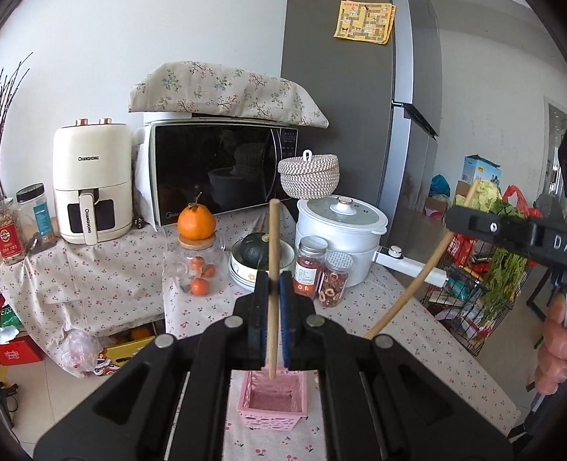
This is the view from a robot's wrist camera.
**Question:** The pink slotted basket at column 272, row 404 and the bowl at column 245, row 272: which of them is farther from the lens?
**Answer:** the bowl

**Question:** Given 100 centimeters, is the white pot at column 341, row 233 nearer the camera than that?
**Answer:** yes

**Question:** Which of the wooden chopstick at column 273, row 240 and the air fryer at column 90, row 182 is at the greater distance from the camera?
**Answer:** the air fryer

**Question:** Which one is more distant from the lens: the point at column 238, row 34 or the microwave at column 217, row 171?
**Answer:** the point at column 238, row 34

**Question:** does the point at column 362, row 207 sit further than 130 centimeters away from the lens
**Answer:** no

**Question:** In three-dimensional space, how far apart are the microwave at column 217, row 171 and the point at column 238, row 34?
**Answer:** roughly 67 centimeters

